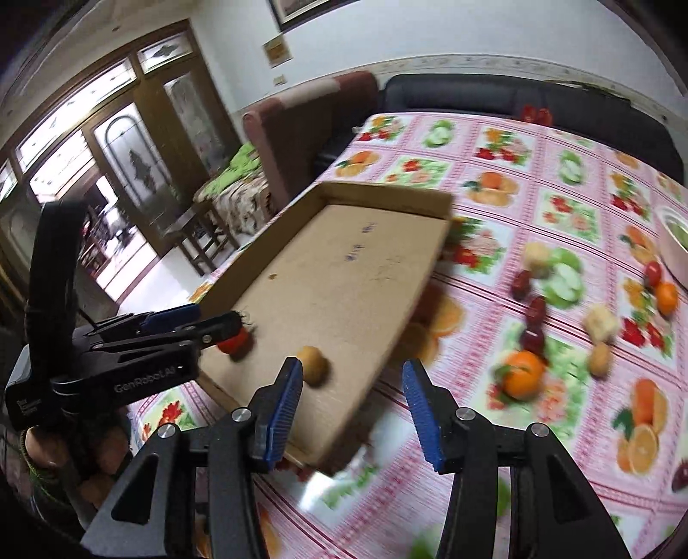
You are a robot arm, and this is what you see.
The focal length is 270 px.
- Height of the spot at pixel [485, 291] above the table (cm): 0.0
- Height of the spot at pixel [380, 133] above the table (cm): 4.4
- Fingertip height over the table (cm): 7.5
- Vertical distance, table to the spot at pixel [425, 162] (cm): 1.5
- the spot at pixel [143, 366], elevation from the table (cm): 13.4
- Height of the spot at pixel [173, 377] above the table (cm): 11.9
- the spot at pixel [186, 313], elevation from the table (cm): 7.7
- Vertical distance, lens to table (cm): 19.4
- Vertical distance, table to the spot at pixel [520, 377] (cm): 2.7
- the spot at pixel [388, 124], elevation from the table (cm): 5.4
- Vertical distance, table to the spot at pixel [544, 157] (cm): 3.6
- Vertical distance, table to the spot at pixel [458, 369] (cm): 0.0
